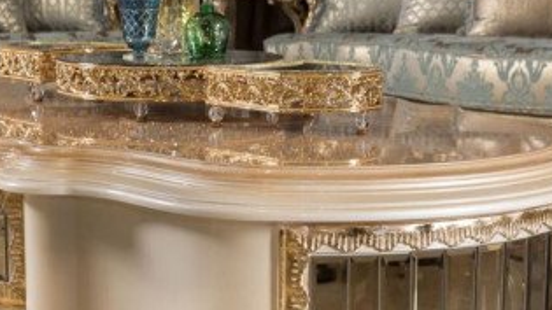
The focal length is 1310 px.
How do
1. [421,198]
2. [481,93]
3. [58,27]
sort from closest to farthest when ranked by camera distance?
[421,198], [481,93], [58,27]

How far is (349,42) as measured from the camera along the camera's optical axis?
4219 mm

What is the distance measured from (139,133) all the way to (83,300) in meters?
0.28

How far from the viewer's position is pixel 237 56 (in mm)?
2509

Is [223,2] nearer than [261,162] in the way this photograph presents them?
No

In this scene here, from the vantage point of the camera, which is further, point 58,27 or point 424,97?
point 58,27

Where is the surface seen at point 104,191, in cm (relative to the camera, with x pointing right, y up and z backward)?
(-22, -5, -170)

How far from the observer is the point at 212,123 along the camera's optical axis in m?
2.01

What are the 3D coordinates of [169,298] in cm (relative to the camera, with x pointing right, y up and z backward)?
(-14, -18, -165)

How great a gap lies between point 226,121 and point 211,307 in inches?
19.2

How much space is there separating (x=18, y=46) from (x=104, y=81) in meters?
0.44

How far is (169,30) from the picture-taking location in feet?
8.22

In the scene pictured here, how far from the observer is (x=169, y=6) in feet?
8.16

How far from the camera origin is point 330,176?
1.55 m

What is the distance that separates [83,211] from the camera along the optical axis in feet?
5.77

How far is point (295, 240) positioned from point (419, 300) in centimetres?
16

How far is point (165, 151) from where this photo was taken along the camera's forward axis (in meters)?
1.71

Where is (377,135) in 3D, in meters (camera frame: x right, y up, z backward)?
(0.14, 0.03, -1.85)

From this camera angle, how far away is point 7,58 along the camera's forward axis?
8.24ft

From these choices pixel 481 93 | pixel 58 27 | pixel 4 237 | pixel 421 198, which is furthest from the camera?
pixel 58 27

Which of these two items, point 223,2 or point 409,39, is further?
point 223,2

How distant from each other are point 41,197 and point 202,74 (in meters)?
0.49

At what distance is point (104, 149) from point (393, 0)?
288cm
